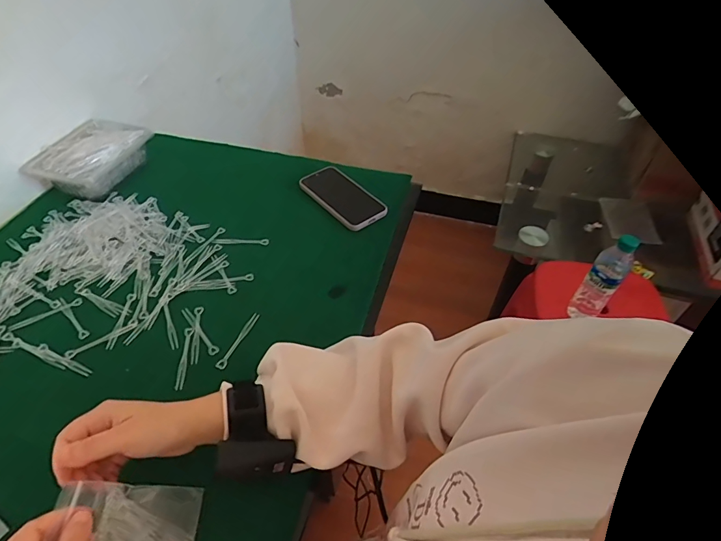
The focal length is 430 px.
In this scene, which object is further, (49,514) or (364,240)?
(364,240)

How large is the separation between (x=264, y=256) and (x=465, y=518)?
0.440m

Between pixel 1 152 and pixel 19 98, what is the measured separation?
3.85 inches

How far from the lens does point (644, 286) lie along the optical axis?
3.276 feet

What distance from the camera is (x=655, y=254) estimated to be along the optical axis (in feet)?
3.412

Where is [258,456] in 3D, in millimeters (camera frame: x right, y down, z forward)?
(-92, 167, 389)

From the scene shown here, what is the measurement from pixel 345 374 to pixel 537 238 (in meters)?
0.862

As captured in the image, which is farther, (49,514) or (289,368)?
(289,368)

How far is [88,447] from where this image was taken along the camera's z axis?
34.9cm

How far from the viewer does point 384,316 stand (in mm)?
1469

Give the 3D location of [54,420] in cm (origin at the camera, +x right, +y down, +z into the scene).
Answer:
(-33.3, 16.3, 46.9)

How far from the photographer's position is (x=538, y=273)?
1.048 meters

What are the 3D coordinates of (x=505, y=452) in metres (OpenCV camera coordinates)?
(0.096, 0.121, 0.285)

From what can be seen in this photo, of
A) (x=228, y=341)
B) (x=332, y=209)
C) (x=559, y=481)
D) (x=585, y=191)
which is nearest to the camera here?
(x=559, y=481)

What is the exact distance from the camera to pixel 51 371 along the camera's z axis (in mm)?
507

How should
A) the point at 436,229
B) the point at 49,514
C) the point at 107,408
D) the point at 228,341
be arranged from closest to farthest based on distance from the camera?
the point at 49,514 → the point at 107,408 → the point at 228,341 → the point at 436,229

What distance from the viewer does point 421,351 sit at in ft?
1.397

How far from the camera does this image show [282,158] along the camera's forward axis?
80.2 centimetres

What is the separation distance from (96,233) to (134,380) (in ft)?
0.891

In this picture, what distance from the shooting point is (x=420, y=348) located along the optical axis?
1.409 feet

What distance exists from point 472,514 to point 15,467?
44.6cm

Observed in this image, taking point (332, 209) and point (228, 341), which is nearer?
point (228, 341)

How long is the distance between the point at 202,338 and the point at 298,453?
0.699ft
